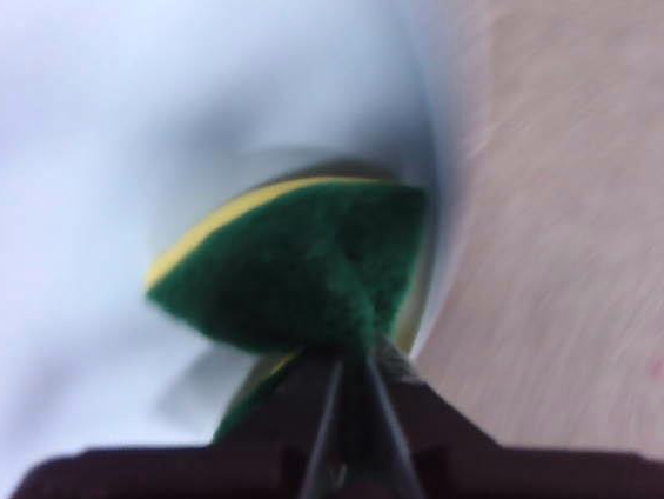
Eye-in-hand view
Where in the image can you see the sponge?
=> (292, 267)
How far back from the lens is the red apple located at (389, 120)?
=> No red apple in view, so I can't say.
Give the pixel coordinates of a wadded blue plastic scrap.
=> I can't find the wadded blue plastic scrap in this picture.
